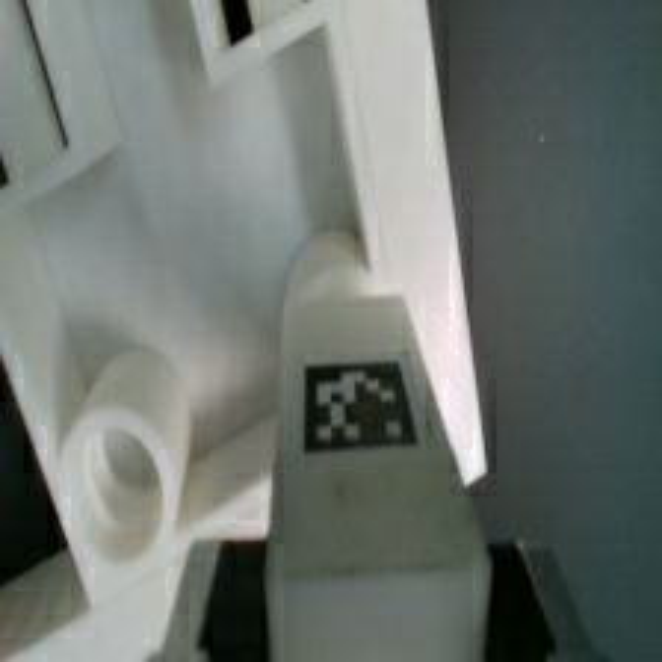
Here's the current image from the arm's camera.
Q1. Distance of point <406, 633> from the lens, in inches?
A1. approx. 2.6 inches

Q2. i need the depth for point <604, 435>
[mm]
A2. approx. 185 millimeters

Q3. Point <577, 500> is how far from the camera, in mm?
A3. approx. 190 millimeters

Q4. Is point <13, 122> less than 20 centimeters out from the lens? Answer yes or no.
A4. yes

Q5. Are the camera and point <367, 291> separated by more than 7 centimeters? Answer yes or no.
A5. yes

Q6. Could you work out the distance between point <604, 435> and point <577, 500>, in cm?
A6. approx. 1.8 centimeters

